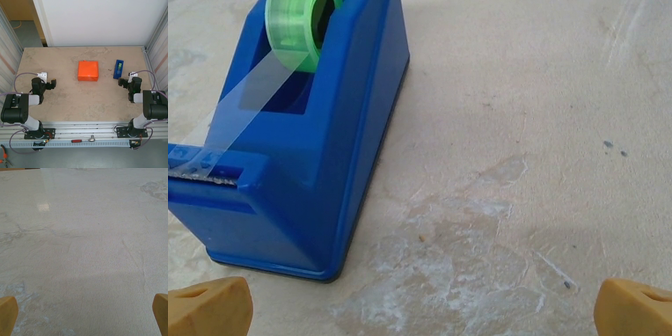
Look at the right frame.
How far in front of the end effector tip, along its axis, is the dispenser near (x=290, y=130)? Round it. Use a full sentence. In the gripper's forward direction, the gap from the tips to the dispenser near (x=290, y=130) measures 6cm.
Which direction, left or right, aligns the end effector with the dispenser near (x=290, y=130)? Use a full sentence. The side of the gripper that the dispenser near (x=290, y=130) is on is the left.
